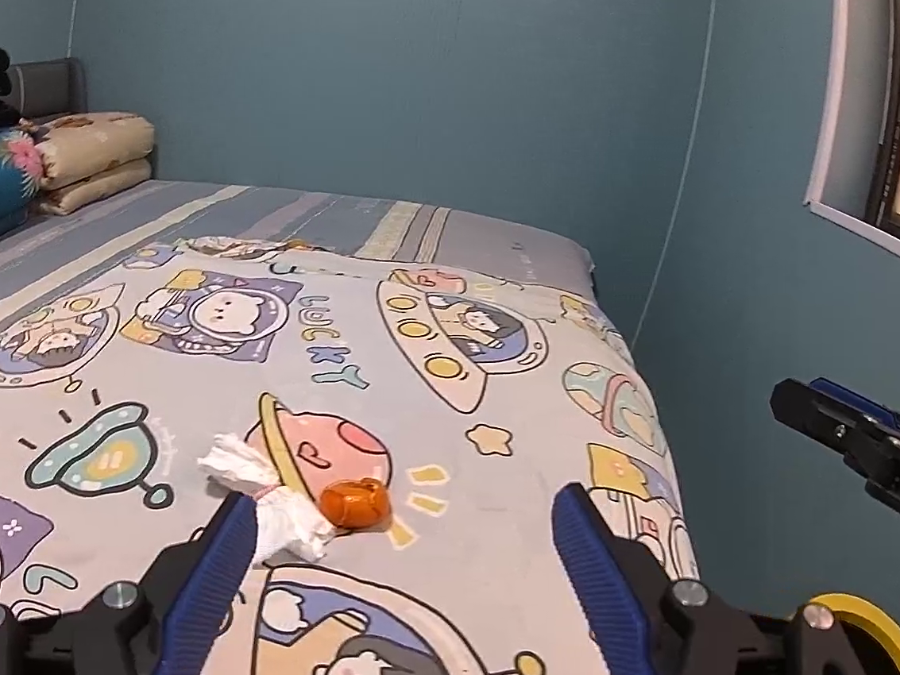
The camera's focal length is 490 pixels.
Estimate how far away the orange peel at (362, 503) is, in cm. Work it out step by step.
Physical span ≈ 6.1 cm
Edge pixels: (320, 509), (389, 500)
Apparent span = √((389 - 320)² + (509 - 500)²) = 70 px
Distance from the camera = focal length × physical span / apparent span = 490 × 6.1 / 70 = 42.7 cm
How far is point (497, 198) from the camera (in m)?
1.622
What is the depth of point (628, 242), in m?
1.581
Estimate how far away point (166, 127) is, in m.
1.721
